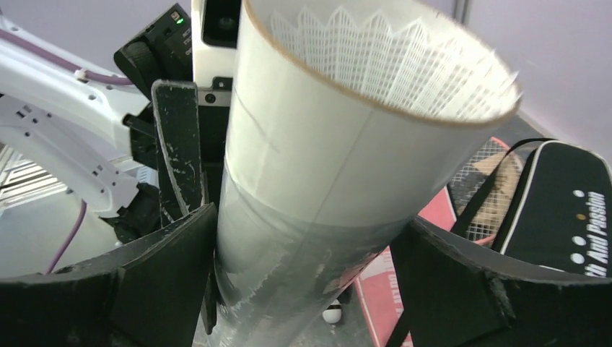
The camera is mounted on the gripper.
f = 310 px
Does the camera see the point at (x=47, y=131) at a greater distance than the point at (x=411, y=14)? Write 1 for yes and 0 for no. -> 1
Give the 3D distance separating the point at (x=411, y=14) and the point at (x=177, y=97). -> 0.12 meters.
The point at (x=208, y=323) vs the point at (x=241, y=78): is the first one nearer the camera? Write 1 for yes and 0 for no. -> 0
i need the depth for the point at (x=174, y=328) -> 0.10 meters.
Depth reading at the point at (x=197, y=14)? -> 0.16 meters.
